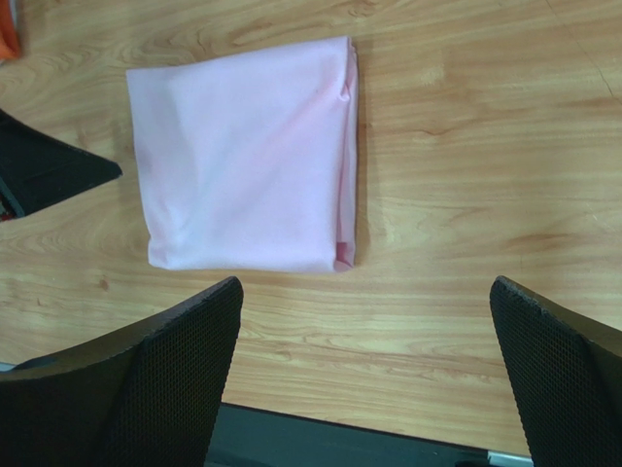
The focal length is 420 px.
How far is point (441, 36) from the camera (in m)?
0.32
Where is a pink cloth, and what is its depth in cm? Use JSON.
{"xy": [247, 116], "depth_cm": 35.9}
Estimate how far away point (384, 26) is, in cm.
34.2
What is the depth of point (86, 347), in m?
0.09
